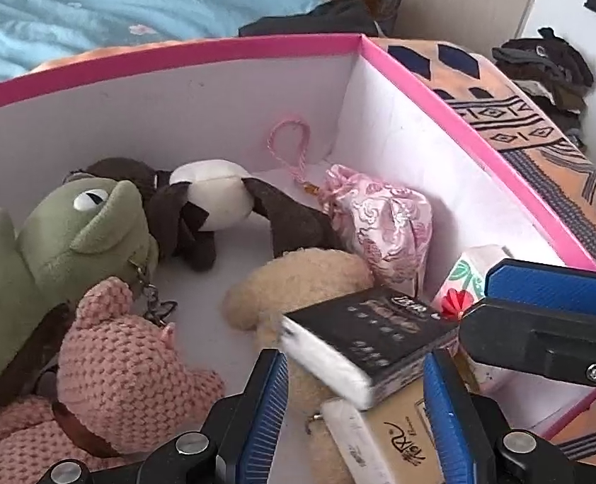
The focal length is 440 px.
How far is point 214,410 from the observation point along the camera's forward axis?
0.307 feet

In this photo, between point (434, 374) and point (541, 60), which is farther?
point (541, 60)

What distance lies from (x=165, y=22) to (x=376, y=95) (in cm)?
78.6

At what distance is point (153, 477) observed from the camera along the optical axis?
69 millimetres

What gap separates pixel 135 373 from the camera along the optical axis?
5.48 inches

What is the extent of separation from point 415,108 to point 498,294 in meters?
0.13

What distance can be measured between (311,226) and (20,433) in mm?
172

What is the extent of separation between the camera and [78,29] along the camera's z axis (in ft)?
2.44

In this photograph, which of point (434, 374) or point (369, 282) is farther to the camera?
point (369, 282)

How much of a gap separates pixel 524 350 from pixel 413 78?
172 mm

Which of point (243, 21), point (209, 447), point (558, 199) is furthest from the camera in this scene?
point (243, 21)

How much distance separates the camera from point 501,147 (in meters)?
0.39

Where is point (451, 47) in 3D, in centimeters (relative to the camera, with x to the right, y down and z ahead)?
(20.4, -27.2, 53.3)

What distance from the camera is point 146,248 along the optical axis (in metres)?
0.18

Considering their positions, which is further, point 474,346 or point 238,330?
point 238,330

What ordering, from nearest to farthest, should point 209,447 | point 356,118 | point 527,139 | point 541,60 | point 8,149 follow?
point 209,447 → point 8,149 → point 356,118 → point 527,139 → point 541,60

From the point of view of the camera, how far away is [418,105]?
22.4 centimetres

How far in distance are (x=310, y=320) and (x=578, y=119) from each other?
168.4 centimetres

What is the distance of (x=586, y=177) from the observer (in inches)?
15.06

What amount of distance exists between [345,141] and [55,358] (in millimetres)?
229

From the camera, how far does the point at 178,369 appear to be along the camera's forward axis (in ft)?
0.51

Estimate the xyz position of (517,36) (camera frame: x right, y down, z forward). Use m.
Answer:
(0.912, -0.901, 1.554)

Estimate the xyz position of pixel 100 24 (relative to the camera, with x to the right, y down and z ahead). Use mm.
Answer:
(-436, -458, 779)
